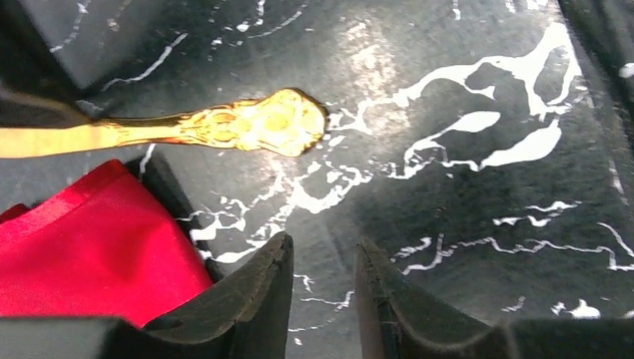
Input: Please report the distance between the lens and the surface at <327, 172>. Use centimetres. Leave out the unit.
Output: 17.3
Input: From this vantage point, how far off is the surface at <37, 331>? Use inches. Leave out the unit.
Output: 1.3
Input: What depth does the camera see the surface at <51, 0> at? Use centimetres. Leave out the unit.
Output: 20.6
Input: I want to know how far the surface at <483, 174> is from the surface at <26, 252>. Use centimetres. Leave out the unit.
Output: 19.3
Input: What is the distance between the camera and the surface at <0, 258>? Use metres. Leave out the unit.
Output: 0.195
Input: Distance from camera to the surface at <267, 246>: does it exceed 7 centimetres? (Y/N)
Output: Y
